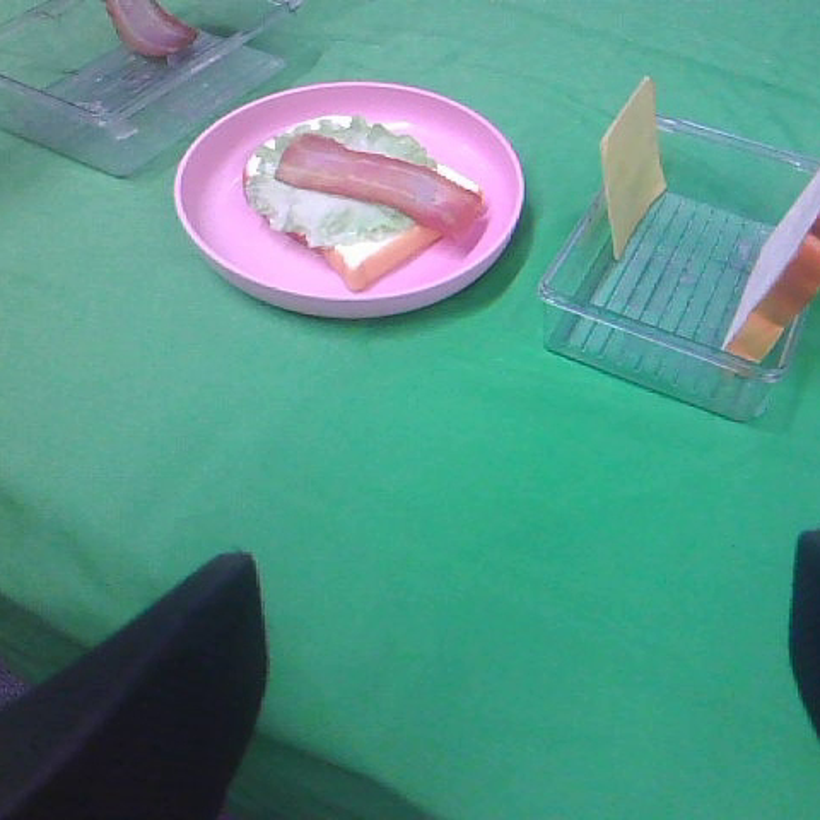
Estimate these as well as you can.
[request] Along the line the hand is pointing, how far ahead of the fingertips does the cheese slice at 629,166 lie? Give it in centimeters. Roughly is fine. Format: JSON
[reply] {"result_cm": 42}
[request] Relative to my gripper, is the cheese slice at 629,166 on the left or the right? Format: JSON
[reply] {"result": "right"}
